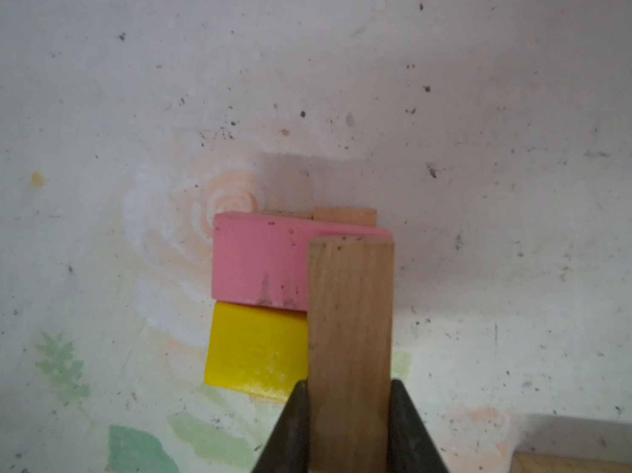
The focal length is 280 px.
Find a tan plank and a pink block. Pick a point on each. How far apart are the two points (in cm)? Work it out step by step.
Tan plank: pixel (349, 264), depth ~ 7.9 cm
Pink block: pixel (259, 244), depth ~ 9.6 cm
Offset in the image plane ~ 3.1 cm
Depth offset = 9.6 - 7.9 = 1.7 cm
Total distance = sqrt(offset in the image plane**2 + depth offset**2) = sqrt(3.1**2 + 1.7**2) = 3.5 cm
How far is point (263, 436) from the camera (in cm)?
13.8
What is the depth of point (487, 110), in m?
0.116
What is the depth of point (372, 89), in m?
0.116
